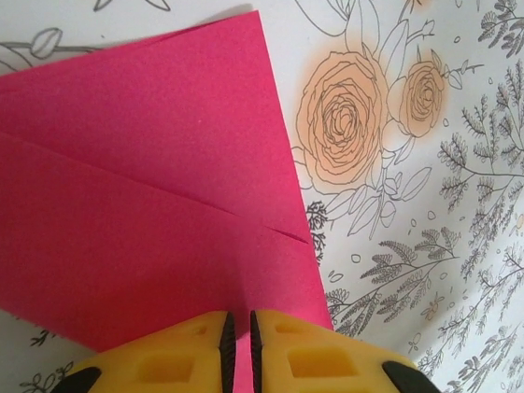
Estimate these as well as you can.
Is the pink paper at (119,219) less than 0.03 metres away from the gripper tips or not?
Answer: No.
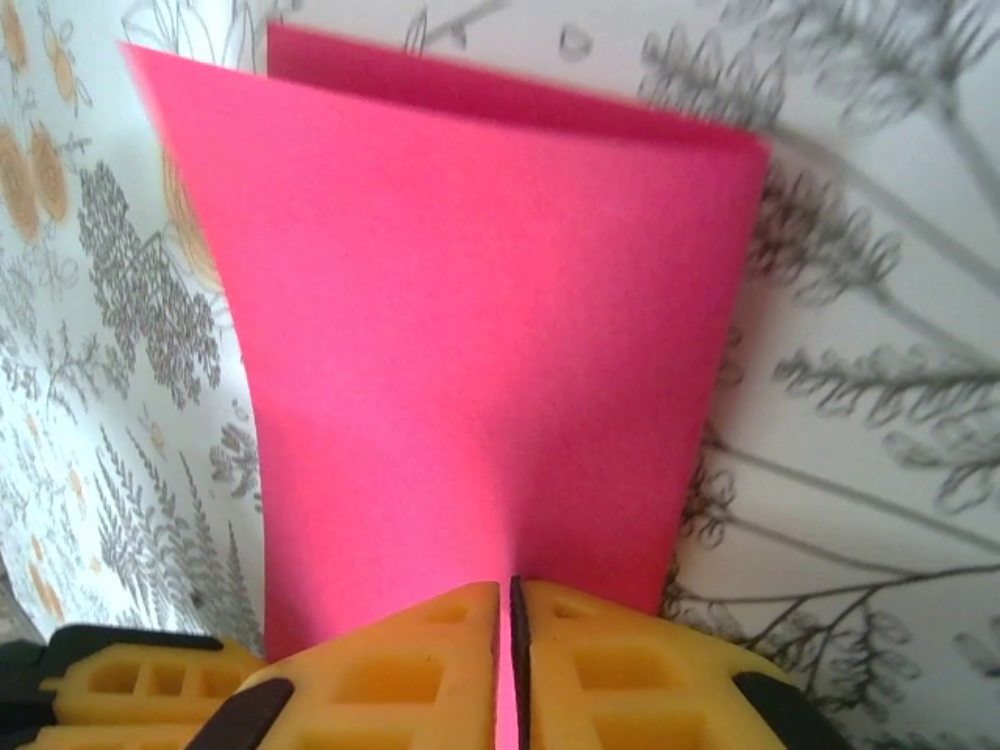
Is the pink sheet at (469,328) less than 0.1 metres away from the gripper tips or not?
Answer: Yes.
